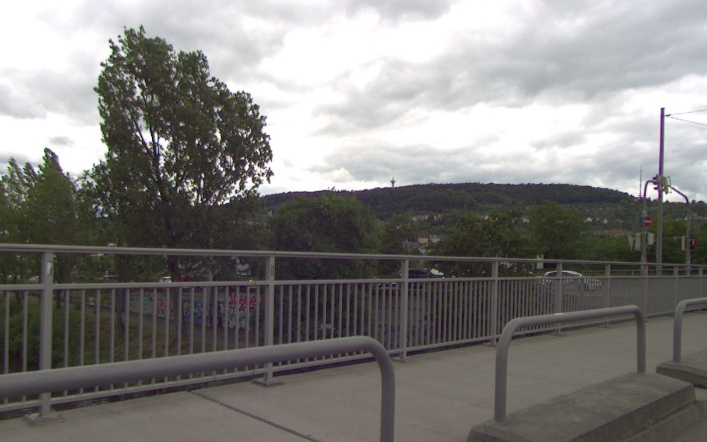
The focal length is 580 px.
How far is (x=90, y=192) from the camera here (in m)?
53.4

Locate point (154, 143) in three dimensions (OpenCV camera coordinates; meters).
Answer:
(-17.09, -6.44, 48.33)

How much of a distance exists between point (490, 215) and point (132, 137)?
1144 inches

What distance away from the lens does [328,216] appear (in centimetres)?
3551

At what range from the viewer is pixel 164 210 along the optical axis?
45877 millimetres

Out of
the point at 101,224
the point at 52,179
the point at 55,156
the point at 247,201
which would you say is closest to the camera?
the point at 247,201

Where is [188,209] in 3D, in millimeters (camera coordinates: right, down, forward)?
(-12344, -881, 42076)

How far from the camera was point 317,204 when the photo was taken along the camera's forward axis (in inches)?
1416

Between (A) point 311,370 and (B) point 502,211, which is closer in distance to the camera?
(B) point 502,211

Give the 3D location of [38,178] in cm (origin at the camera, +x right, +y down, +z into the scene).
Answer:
(-3950, -521, 6905)

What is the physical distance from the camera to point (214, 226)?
48.9 metres

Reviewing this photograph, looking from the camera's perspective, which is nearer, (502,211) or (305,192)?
(502,211)

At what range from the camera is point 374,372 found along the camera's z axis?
36.9 m

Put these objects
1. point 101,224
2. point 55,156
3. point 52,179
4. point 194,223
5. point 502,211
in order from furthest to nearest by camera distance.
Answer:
point 55,156
point 52,179
point 101,224
point 194,223
point 502,211

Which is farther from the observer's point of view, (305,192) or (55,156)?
(55,156)

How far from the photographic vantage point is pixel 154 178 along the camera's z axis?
1716 inches

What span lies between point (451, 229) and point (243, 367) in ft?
44.2

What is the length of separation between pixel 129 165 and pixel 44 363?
2148cm

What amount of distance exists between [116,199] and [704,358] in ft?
143

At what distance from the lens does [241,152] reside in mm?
46188

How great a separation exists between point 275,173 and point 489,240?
2490cm

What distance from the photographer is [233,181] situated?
49.3 meters

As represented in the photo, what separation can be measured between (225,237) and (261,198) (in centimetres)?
447
